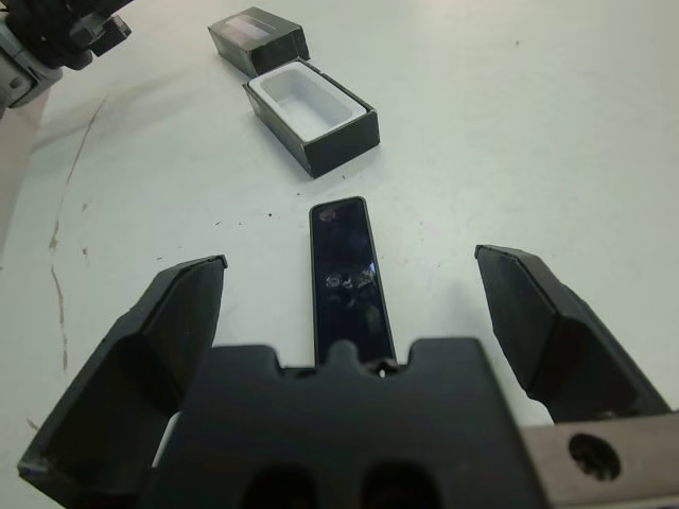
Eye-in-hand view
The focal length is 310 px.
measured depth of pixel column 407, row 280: 140 millimetres
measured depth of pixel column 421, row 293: 135 millimetres
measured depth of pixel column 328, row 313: 124 millimetres
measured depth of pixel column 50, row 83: 269 millimetres
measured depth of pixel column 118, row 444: 67 millimetres
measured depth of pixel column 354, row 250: 139 millimetres
